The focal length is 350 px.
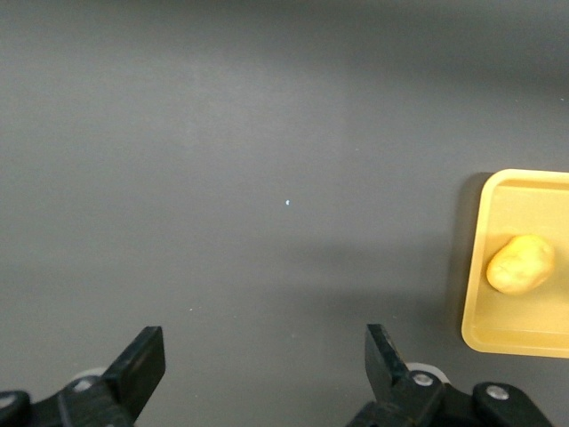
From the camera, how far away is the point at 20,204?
19.84 inches

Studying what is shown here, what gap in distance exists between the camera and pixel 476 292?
489 millimetres

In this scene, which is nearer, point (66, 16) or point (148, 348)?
point (148, 348)

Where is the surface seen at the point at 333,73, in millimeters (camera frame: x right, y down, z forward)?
(64, -198, 472)

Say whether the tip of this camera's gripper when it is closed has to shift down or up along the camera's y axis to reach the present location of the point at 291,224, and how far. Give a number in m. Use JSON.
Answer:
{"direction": "up", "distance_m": 0.052}

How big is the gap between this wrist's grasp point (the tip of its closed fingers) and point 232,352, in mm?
404

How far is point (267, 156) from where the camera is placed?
1.604ft

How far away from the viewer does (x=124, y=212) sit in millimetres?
503

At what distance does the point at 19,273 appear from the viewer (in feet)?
1.703

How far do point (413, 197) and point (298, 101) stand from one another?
0.213 metres

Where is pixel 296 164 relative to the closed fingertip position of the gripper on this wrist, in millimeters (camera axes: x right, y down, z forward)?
(23, -138, 326)

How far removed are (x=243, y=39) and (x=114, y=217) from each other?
31.3 centimetres

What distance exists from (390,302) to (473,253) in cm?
13.6

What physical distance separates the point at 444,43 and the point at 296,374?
1.729 ft

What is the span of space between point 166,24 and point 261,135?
19.7 cm

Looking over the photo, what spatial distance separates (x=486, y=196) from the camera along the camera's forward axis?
0.464 m

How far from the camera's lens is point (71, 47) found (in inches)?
18.58

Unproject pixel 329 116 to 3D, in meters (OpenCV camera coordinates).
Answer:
(0.059, -0.140, 0.480)

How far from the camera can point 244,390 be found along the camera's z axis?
54.1 centimetres

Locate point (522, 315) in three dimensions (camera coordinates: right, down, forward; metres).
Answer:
(0.353, 0.147, 0.513)

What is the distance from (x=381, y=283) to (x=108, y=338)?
42.9 centimetres

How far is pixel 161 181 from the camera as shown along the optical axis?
0.496m

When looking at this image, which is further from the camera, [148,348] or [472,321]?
[472,321]

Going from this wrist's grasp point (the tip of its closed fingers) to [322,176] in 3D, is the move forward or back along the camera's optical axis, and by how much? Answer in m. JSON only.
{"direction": "forward", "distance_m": 0.328}

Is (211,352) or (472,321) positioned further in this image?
(211,352)
